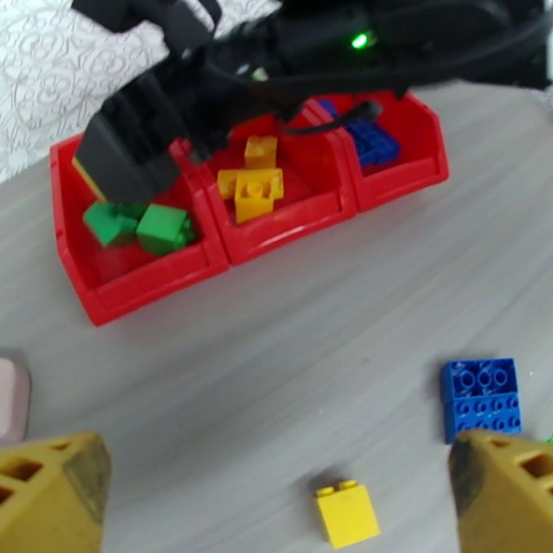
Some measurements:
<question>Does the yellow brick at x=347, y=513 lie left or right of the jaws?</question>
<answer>right</answer>
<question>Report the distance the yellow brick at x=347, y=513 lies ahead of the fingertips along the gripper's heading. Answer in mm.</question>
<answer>56 millimeters</answer>
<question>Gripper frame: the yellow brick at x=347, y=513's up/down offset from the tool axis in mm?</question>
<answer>down 146 millimeters</answer>
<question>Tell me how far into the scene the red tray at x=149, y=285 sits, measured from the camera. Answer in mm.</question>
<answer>290 millimeters</answer>
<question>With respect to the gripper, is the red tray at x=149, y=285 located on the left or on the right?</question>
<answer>left</answer>
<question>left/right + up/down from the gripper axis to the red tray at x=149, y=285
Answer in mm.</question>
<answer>left 93 millimeters, down 57 millimeters</answer>
